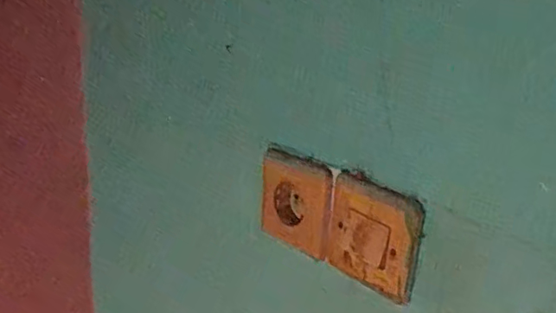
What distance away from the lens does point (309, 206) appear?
1.538 feet

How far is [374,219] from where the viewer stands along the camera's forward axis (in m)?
0.41

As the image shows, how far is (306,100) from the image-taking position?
446mm

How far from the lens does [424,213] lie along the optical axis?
15.11 inches

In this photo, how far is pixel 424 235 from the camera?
15.18 inches

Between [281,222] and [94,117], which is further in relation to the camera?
[281,222]

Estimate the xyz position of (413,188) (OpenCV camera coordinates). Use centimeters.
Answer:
(9.5, 2.2, 38.8)

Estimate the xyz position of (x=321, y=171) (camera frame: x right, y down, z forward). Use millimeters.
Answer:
(36, 13, 458)

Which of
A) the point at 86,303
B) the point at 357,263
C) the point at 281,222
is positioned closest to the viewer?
the point at 86,303

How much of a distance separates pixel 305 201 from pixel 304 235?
0.03 meters

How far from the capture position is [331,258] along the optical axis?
0.45 metres

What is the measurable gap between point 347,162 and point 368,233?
0.187ft

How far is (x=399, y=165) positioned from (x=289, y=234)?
0.14 metres

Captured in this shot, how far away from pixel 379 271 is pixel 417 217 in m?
0.06

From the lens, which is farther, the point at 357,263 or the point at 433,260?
the point at 357,263

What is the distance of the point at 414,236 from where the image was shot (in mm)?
389

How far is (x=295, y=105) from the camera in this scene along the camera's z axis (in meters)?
0.46

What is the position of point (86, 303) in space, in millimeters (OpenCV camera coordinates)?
(-108, 83, 314)

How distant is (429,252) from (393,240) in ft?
0.09

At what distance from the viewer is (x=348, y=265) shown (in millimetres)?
435

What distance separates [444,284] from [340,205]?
0.324ft

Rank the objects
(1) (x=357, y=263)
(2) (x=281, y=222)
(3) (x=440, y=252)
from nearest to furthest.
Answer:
1. (3) (x=440, y=252)
2. (1) (x=357, y=263)
3. (2) (x=281, y=222)

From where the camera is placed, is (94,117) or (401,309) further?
(401,309)
